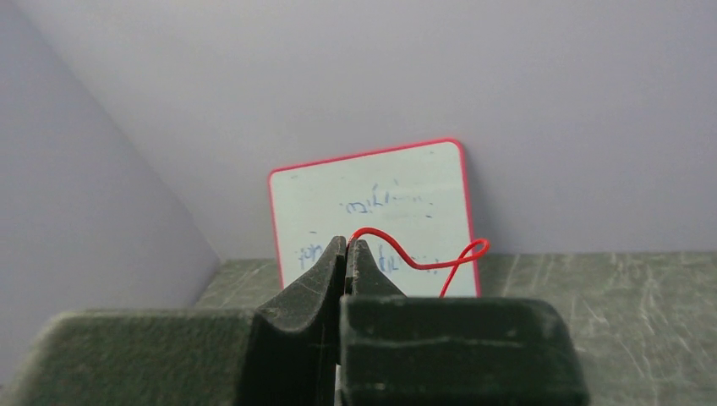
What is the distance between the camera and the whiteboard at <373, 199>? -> 69.1 centimeters.
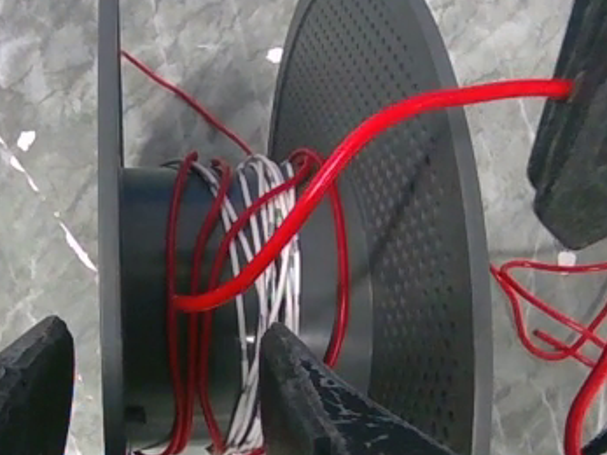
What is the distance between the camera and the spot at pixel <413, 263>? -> 17.2 centimeters.
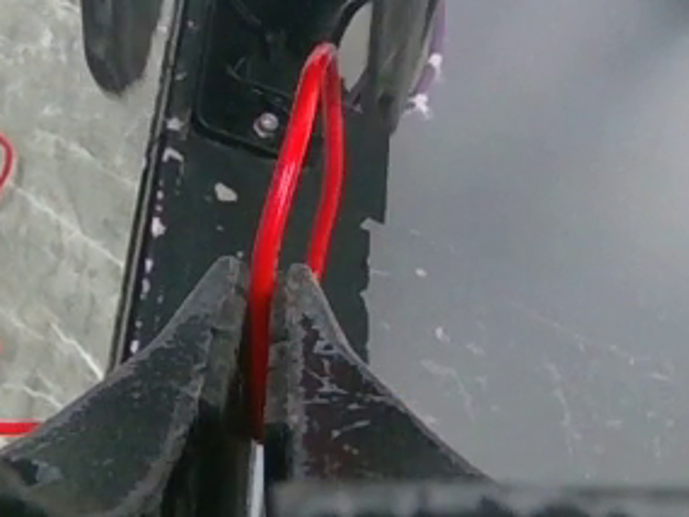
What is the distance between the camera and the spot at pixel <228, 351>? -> 10.9 centimeters.
